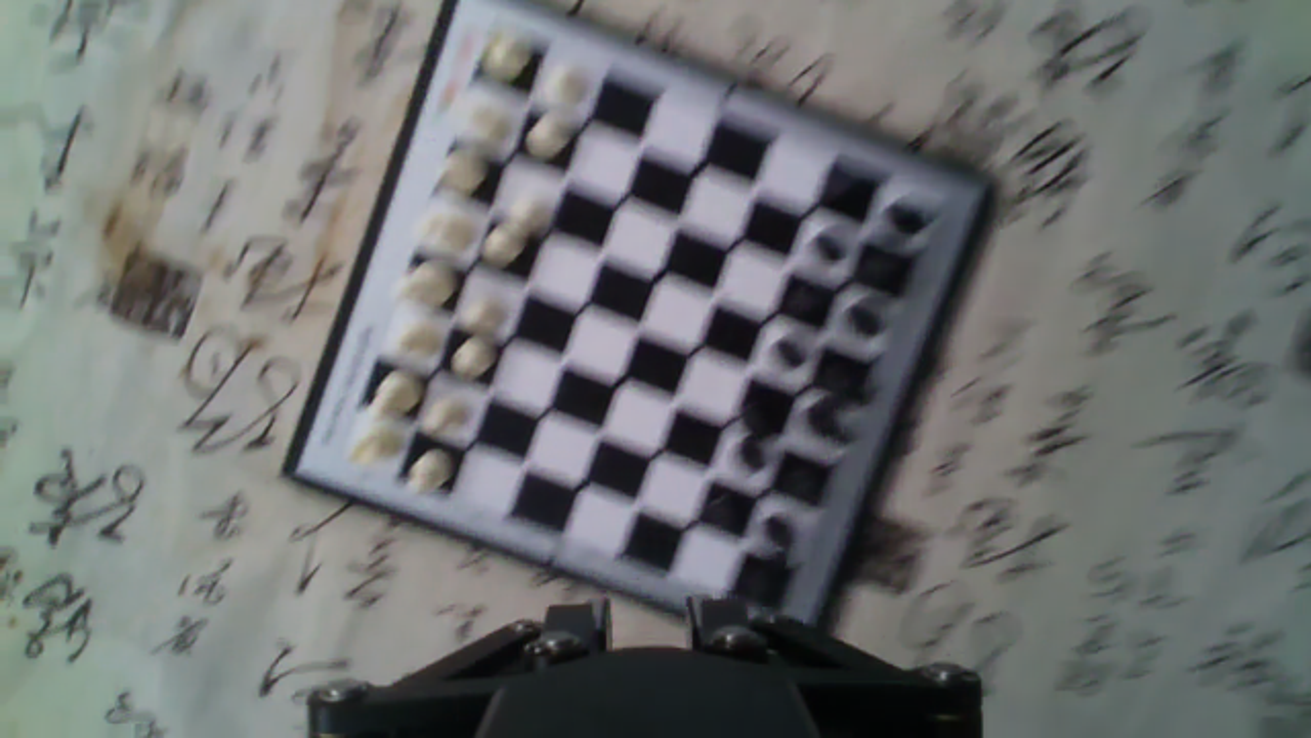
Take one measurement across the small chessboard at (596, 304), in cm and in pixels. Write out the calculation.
Actual size ≈ 21.6 cm
Edge pixels: (369, 226), (900, 410)
Size in the image = √((900 - 369)² + (410 - 226)²) = 562 px
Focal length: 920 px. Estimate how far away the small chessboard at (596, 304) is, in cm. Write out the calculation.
Depth = focal length × actual size / size in the image = 920 × 21.6 / 562 = 35.4 cm
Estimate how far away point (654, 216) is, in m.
0.35
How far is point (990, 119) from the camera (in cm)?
36.6
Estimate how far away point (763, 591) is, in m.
0.36
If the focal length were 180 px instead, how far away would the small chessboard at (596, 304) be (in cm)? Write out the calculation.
Depth = focal length × actual size / size in the image = 180 × 21.6 / 562 = 6.9 cm
